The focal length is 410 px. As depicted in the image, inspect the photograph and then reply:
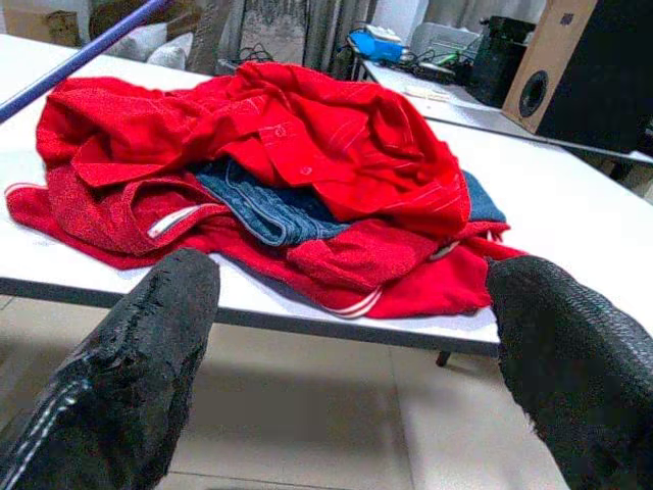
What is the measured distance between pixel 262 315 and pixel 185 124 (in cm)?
17.3

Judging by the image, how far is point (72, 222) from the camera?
0.29m

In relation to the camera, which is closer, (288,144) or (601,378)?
(601,378)

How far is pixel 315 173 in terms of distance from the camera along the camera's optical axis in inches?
12.40

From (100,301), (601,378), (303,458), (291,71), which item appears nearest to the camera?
(601,378)

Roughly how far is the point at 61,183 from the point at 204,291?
0.927ft

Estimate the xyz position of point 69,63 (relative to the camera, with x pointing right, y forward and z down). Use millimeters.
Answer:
(-136, 221, -95)

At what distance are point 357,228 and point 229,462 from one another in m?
0.80

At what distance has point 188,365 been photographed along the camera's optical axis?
0.08 metres

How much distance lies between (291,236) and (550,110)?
3.004 ft

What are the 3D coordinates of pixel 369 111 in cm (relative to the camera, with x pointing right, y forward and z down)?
(3.7, 33.6, -10.4)

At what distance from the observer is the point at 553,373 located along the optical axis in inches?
2.93

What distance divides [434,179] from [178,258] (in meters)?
0.28

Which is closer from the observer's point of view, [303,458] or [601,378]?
[601,378]

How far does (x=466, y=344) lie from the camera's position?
299mm

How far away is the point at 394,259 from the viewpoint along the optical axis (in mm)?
295

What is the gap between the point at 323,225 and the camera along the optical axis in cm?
30.5

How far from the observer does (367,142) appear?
13.05 inches

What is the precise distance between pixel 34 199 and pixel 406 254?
281 millimetres

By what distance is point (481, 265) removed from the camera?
35.5 centimetres

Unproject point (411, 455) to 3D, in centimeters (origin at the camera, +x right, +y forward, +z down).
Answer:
(21.0, 98.2, 51.6)

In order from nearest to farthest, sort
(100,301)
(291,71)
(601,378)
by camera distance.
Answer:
(601,378), (100,301), (291,71)
